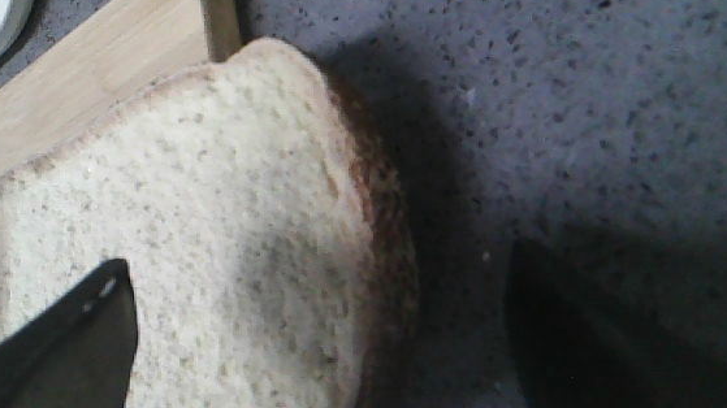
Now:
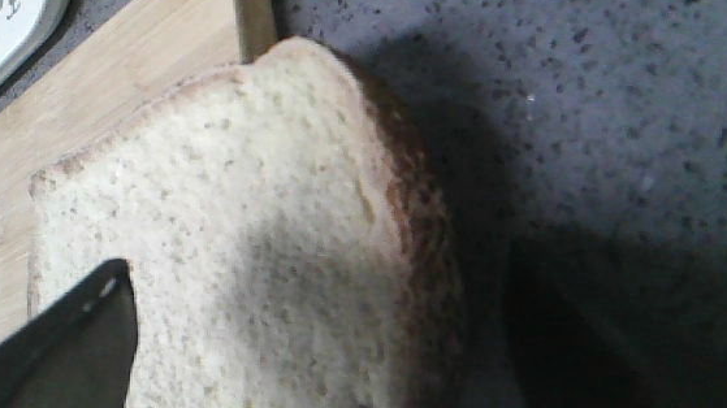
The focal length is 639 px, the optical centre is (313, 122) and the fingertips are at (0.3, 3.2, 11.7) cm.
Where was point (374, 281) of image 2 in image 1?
[339, 247]
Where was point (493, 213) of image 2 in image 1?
[440, 193]
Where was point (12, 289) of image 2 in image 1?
out of view
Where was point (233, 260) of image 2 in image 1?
[207, 241]
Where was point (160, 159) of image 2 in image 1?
[134, 153]
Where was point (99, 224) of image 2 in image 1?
[72, 218]
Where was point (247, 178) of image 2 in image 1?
[220, 165]
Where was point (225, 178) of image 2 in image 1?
[199, 167]
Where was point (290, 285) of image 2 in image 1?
[262, 258]
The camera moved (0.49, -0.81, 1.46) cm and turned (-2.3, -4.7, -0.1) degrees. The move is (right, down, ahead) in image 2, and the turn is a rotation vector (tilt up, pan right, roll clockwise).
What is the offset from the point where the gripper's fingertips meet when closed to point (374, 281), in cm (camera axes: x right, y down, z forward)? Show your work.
Match in image 1: (339, 247)
Lens distortion: small
With the camera's turn undone = (339, 247) rotated by (2.3, 4.7, 0.1) degrees = (391, 221)
Parallax in y = 221 − 281 = -60 px
Pixels from centre = 221 − 122 = 99 px
Depth = (focal length × move down − pixels from centre × move ahead) / parallax = (639 × (-0.81) − 99 × 1.46) / (-60) = (-517.59 − 144.54) / (-60) = -662.13 / (-60) = 11.0 cm
Right of the camera = (x − centre x) × depth / focal length = (374 − 313) × 11.0 / 639 = 1.1 cm
Down from the camera = (y − centre y) × depth / focal length = (281 − 122) × 11.0 / 639 = 2.7 cm
Offset = (right, down, depth) − fingertips = (1.1, 2.7, 11.0) − (0.3, 3.2, 11.7) = (0.8, -0.5, -0.7) cm
Between the fingers? yes
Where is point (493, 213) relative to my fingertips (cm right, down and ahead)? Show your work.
Match in image 1: (440, 193)
Lens distortion: small
With the camera's turn undone = (440, 193) rotated by (2.3, 4.7, 0.1) degrees = (495, 169)
Parallax in y = 169 − 213 = -44 px
Pixels from centre = 169 − 122 = 47 px
Depth = (focal length × move down − pixels from centre × move ahead) / parallax = (639 × (-0.81) − 47 × 1.46) / (-44) = (-517.59 − 68.62) / (-44) = -586.21 / (-44) = 13.3 cm
Right of the camera = (x − centre x) × depth / focal length = (493 − 313) × 13.3 / 639 = 3.7 cm
Down from the camera = (y − centre y) × depth / focal length = (213 − 122) × 13.3 / 639 = 1.9 cm
Offset = (right, down, depth) − fingertips = (3.7, 1.9, 13.3) − (0.3, 3.2, 11.7) = (3.4, -1.3, 1.6) cm
Between the fingers? no
